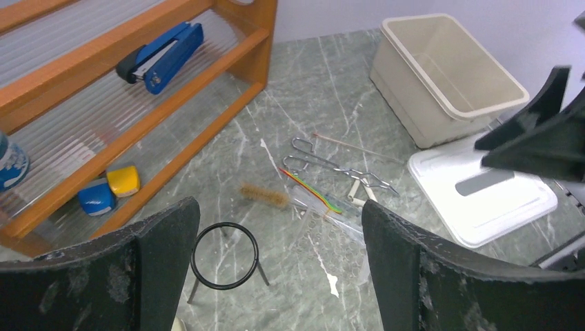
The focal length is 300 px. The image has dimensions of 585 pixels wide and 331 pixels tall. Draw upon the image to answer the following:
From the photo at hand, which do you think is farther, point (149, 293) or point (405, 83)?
point (405, 83)

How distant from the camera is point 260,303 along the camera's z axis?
1.487 ft

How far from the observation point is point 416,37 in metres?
0.72

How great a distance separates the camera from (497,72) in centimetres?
63.1

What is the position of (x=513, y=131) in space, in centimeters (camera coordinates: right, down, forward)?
(25.9, -4.2, 34.4)

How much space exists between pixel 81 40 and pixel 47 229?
32.4 cm

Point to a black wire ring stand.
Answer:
(223, 256)

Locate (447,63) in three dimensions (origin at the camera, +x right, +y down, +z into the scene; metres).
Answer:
(0.387, -0.258, 0.734)

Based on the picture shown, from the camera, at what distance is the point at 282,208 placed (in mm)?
539

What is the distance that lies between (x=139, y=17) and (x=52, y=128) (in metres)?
0.20

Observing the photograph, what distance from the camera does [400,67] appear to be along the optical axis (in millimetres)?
626

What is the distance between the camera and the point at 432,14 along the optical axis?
27.29 inches

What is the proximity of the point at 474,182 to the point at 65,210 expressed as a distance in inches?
29.85

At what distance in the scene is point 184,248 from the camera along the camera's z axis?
0.13 metres

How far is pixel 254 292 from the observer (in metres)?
0.46

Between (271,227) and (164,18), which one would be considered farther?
(271,227)

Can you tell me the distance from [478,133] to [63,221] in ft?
2.79

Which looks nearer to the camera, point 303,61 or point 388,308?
point 388,308
